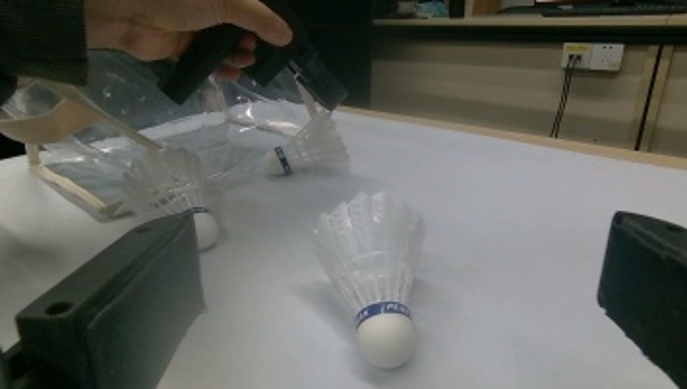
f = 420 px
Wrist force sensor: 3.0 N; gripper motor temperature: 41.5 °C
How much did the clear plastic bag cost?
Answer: Can't tell from the photo.
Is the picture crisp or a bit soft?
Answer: A bit soft and grainy.
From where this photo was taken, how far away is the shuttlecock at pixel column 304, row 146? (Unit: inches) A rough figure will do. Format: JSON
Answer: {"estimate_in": 16}
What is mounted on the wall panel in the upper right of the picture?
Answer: It's a white electrical outlet with a cable plugged in.
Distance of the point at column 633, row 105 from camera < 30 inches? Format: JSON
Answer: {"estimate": false}
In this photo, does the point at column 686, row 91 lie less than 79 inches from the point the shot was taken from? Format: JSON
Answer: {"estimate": true}
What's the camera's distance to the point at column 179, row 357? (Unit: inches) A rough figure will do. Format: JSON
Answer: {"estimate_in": 8}
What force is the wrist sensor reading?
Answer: The wrist force sensor reads 3.0 N.
